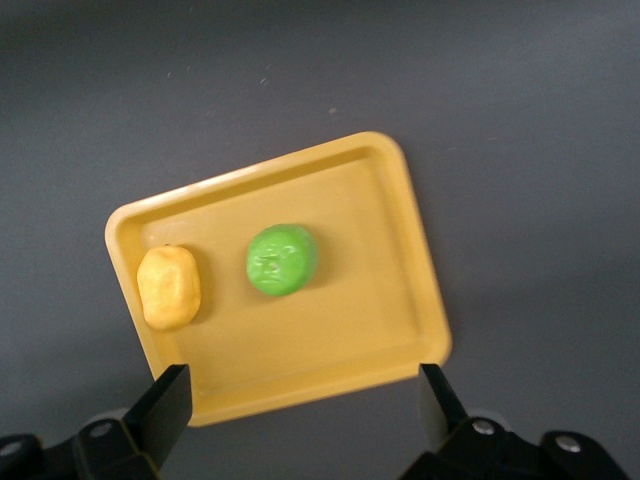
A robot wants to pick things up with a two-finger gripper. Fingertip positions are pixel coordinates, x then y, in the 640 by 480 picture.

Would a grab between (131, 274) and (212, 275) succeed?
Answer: Yes

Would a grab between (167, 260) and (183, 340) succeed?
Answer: No

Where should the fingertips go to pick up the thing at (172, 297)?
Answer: [[136, 266], [205, 313]]

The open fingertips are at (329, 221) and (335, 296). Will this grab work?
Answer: No

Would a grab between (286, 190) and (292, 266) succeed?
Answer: No

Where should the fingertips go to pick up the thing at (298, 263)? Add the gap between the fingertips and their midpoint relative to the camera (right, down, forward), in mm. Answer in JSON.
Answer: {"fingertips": [[248, 230], [315, 286]], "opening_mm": 90, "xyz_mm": [-41, 18, 396]}

